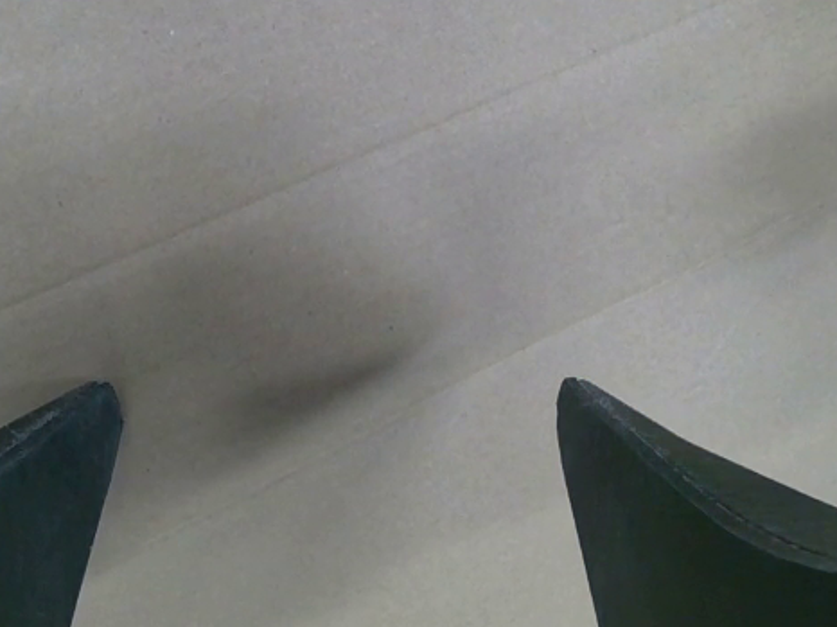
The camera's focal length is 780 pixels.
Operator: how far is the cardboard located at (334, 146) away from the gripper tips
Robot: 48 mm.
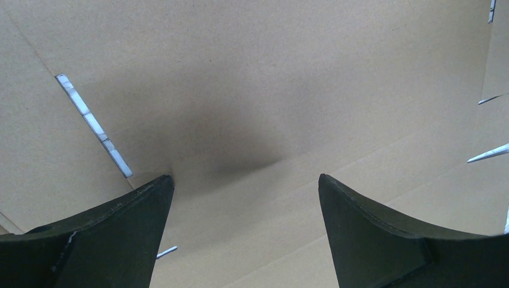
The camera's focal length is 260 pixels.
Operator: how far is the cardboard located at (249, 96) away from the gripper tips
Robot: 48 mm.
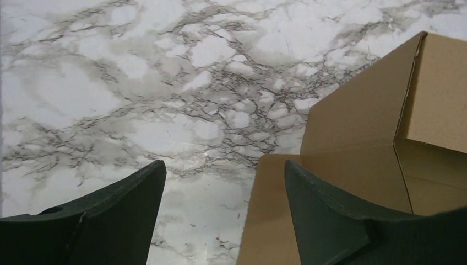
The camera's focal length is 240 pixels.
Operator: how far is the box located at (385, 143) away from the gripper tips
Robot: 95 mm.
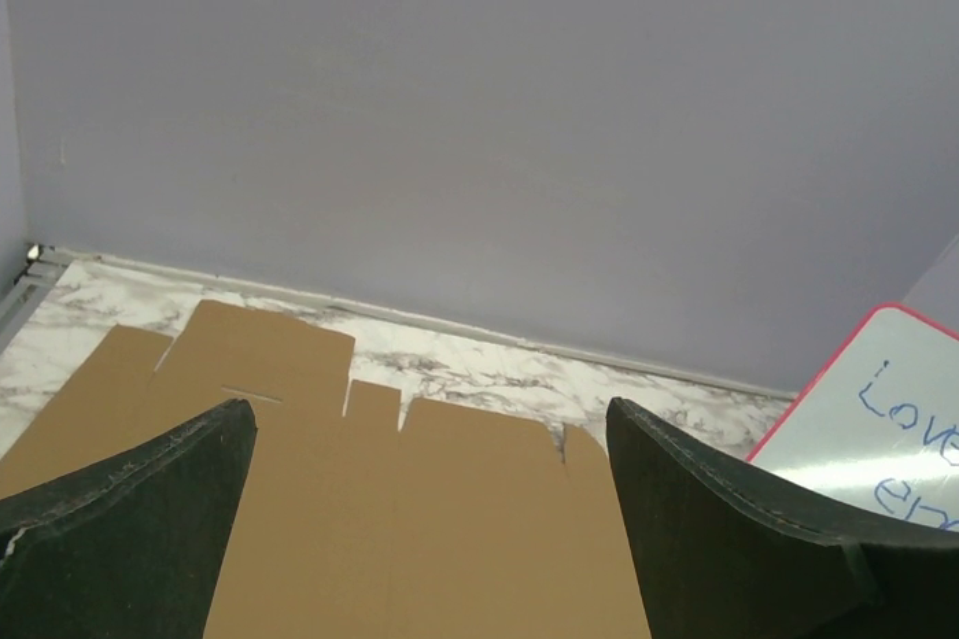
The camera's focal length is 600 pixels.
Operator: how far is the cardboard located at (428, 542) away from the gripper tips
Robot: 395 mm.
